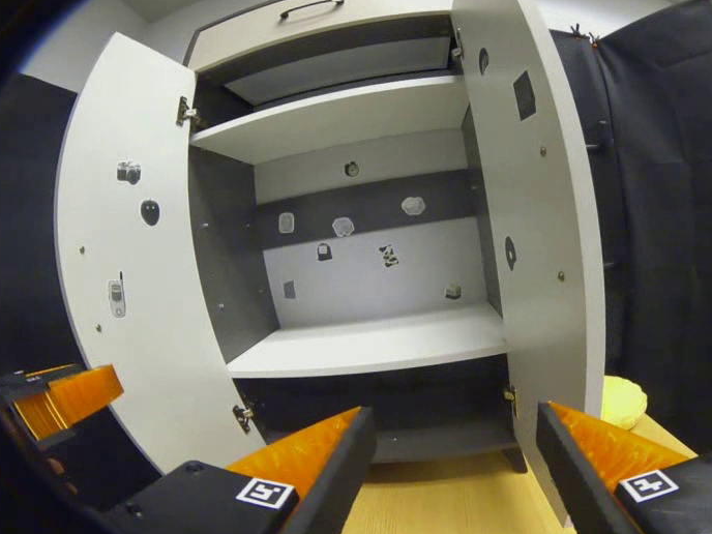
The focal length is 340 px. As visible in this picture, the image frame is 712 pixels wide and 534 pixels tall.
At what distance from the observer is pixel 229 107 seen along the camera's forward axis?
635mm

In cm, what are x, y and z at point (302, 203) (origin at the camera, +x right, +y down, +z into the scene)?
(-12.8, -16.2, 74.6)

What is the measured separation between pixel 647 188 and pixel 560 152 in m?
0.963

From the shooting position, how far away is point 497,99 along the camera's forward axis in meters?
0.264

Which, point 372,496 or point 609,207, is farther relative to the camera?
point 609,207

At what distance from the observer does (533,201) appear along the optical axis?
22.1cm

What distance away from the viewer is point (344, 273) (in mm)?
745

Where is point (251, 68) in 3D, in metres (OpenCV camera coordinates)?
(-0.239, -0.424, 0.521)

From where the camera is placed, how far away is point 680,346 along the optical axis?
0.615 metres

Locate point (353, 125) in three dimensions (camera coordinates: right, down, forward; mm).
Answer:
(-20, -311, 600)

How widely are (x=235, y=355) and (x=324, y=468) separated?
56.0 cm

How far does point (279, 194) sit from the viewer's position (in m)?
0.754

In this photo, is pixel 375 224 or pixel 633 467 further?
pixel 375 224

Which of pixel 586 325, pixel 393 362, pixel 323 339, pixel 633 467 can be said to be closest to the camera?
pixel 633 467

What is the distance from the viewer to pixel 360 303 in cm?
74.6

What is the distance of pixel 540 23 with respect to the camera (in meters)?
0.139

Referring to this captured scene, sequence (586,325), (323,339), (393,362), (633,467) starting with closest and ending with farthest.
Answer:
(633,467) < (586,325) < (393,362) < (323,339)

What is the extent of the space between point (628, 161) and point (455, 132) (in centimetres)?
66.0

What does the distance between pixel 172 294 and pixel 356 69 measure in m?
0.617

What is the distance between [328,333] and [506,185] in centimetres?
49.4

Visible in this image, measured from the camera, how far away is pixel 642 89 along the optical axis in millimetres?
620

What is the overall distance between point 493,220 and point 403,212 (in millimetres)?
330

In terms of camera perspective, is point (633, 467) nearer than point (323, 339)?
Yes
